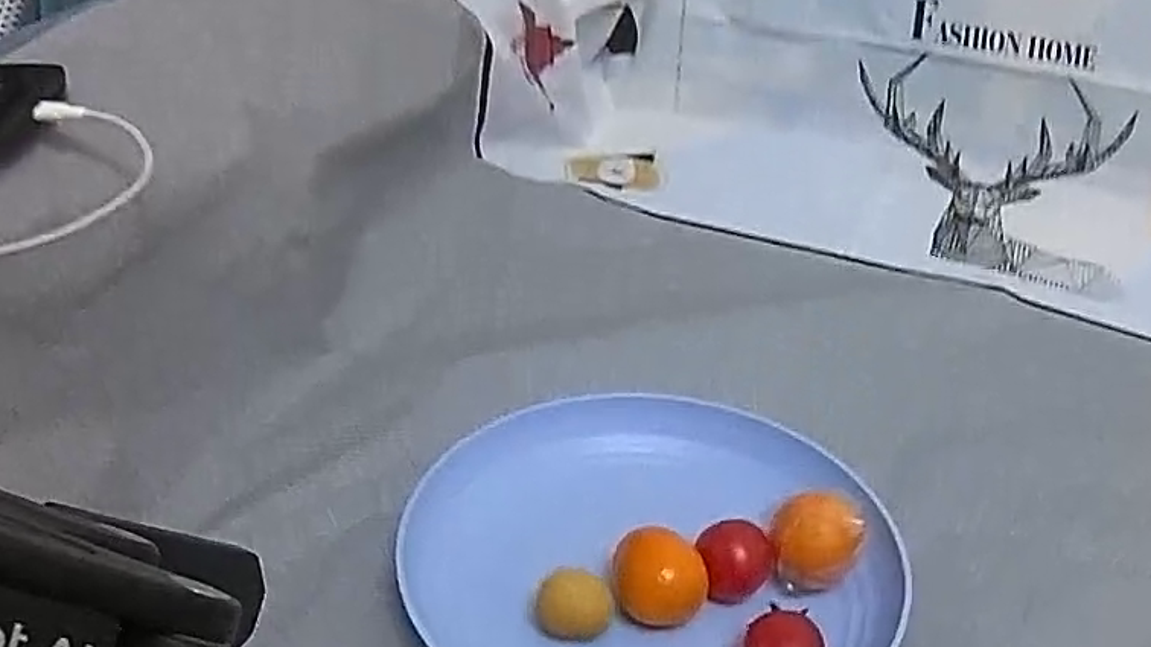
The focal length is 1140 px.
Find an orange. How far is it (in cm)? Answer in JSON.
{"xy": [663, 585], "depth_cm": 41.6}
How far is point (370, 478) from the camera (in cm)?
47.7
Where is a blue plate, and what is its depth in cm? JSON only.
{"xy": [544, 487], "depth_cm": 47.9}
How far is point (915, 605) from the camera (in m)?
0.45
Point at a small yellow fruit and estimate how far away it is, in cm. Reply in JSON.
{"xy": [570, 605], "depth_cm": 41.1}
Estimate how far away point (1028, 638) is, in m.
0.43
